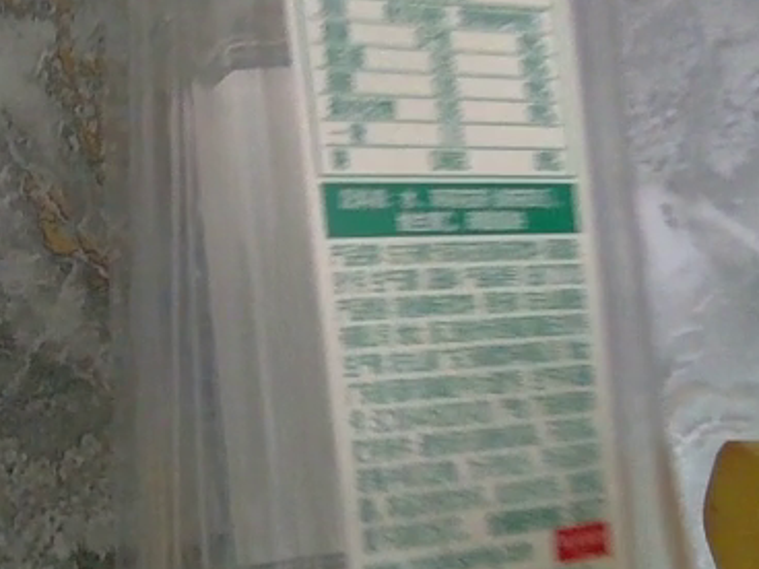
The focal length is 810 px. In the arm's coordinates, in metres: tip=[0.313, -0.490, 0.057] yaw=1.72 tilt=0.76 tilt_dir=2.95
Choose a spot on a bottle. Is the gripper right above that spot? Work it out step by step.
Bottle: pixel (392, 446)
Spot straight below the gripper: (297, 493)
Error right in the picture ≈ 0.000 m
Error up in the picture ≈ 0.006 m
Picture right, in the arm's axes = (cos(yaw), sin(yaw)) = (cos(1.72), sin(1.72)) = (-0.149, 0.989)
Picture up, in the arm's axes = (-sin(yaw), cos(yaw)) = (-0.989, -0.149)
Move = error right * picture right + error up * picture up = 0.000 * (-0.149, 0.989) + 0.006 * (-0.989, -0.149) = (-0.006, -0.001) m
Target = tip + move = (0.313, -0.490) + (-0.006, -0.001) = (0.307, -0.491) m
Distance to move = sqrt((-0.006)^2 + (-0.001)^2) = 0.006 m
Lined up (within 0.02 m)? 0.006 < 0.02, so yes
